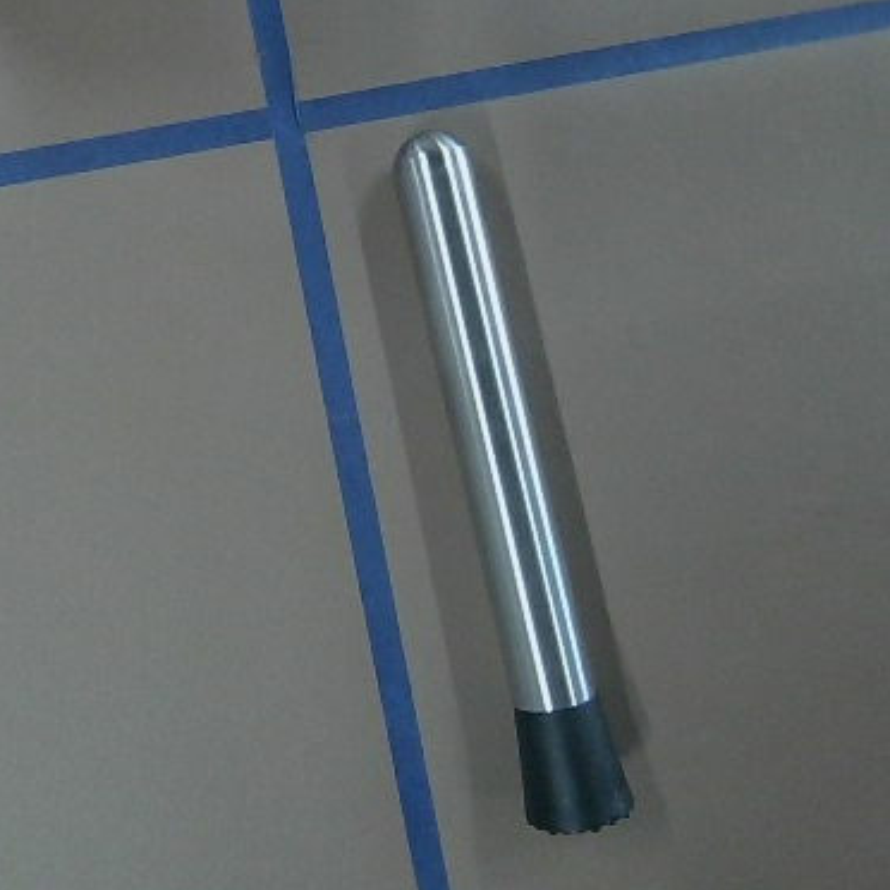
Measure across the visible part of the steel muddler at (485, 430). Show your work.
Real span ~ 21.0 cm
Opposite edges: (412, 138), (585, 830)
Span in the image = sqrt((585 - 412)**2 + (830 - 138)**2) = 713 px
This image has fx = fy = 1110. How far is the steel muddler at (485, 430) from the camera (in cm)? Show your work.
Distance = focal length * real span / span in the image = 1110 * 21.0 / 713 = 32.7 cm
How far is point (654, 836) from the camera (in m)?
0.35
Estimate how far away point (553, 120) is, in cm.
34.8
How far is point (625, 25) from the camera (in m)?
0.35
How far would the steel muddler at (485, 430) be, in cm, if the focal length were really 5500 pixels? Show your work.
Distance = focal length * real span / span in the image = 5500 * 21.0 / 713 = 162.0 cm
